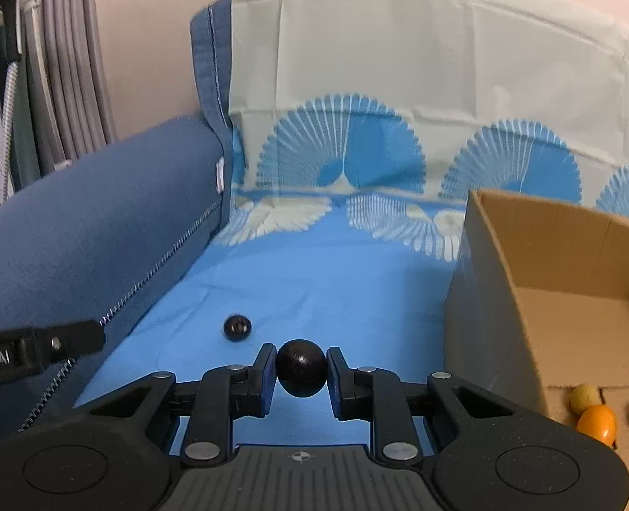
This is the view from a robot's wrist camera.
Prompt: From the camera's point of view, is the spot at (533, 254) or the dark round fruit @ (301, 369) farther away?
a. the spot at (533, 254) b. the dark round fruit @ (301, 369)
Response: a

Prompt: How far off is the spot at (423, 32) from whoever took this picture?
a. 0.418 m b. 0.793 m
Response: a

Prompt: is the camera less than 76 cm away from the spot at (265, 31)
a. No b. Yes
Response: b

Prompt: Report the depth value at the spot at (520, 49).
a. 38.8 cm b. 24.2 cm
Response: a

